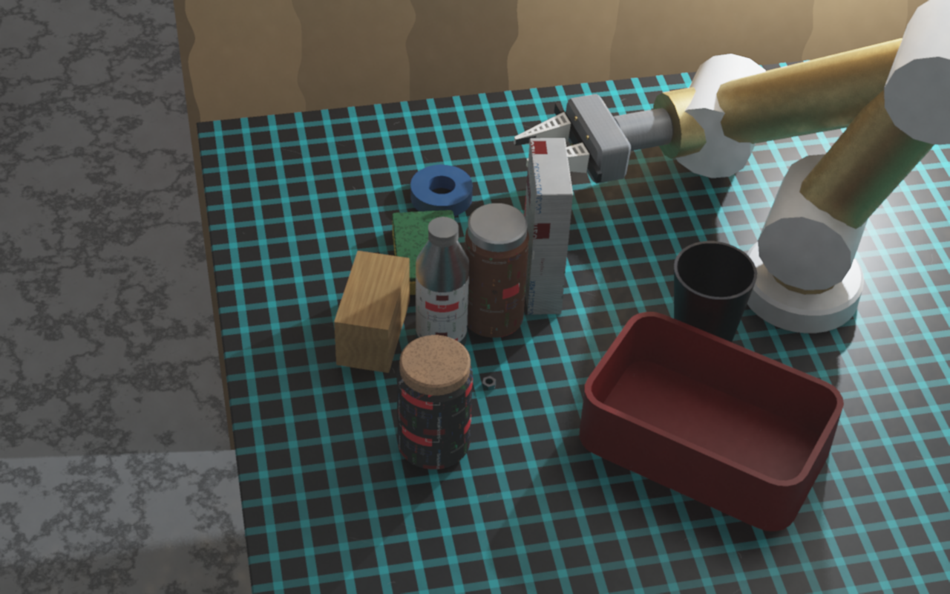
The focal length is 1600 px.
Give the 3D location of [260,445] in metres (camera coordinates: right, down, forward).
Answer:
(-0.212, 0.148, 1.590)

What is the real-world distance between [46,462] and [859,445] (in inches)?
56.53

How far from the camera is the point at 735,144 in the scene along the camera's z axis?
5.915 feet

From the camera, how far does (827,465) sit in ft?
5.23

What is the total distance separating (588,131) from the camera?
69.93 inches

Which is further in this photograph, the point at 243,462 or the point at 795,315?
the point at 795,315

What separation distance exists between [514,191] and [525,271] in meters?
0.23

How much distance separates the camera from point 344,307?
163.5cm

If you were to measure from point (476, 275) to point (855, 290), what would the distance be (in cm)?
41.3

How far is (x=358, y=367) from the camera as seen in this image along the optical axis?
5.461 feet

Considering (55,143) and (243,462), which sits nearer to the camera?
(243,462)

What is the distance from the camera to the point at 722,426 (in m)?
1.62

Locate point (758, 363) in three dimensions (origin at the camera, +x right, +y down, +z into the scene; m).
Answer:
(0.283, 0.066, 1.599)

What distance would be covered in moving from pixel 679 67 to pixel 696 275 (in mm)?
600

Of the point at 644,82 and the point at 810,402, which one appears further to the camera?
the point at 644,82

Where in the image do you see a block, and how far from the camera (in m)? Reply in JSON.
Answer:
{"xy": [372, 311], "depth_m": 1.633}

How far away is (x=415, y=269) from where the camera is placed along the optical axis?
173.1 cm

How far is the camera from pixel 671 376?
5.464 feet
